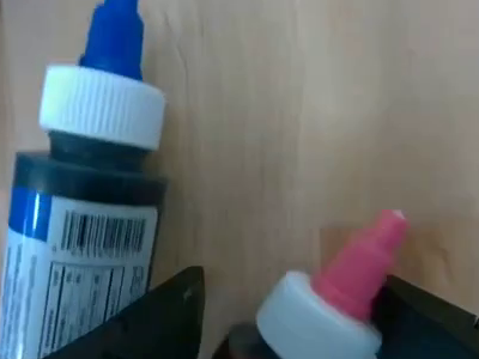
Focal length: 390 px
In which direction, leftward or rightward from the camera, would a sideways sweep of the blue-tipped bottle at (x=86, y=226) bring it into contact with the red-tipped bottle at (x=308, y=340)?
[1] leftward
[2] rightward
[2]
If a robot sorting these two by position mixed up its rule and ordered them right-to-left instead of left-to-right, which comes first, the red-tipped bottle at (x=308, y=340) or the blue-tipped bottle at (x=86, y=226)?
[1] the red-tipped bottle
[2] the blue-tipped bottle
[1]
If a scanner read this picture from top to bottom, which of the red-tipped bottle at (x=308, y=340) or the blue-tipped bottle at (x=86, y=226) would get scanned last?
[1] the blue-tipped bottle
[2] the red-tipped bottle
[2]
